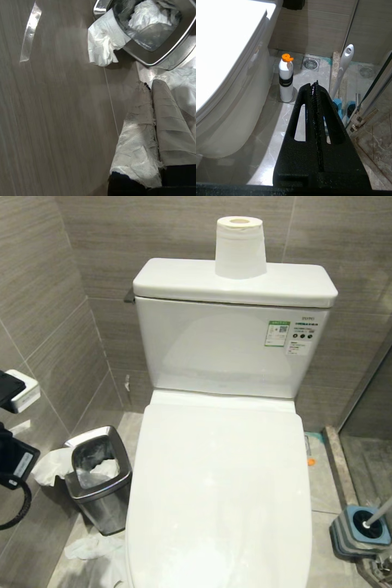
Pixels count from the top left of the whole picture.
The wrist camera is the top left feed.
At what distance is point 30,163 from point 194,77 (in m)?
0.627

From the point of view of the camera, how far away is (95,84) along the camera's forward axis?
0.501 metres

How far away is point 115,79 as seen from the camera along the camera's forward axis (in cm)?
61.3

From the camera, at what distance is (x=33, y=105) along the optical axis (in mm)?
321

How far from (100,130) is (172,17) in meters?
0.338

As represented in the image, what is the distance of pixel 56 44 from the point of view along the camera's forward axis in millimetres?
397

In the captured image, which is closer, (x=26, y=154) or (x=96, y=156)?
(x=26, y=154)

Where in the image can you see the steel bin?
(180, 43)

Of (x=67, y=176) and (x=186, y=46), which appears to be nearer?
(x=67, y=176)

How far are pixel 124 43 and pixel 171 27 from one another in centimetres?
11.8

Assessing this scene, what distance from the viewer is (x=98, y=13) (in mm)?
516

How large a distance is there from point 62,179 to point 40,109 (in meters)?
0.119

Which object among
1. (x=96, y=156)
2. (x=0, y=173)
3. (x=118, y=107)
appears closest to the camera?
(x=0, y=173)

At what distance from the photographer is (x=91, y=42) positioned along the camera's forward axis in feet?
1.675

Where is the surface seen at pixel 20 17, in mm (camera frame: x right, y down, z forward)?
(-116, -122, 331)

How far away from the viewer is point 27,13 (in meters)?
0.348

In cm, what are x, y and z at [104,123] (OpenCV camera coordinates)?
(1.7, 6.1, 50.7)

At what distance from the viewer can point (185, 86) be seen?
0.729 m
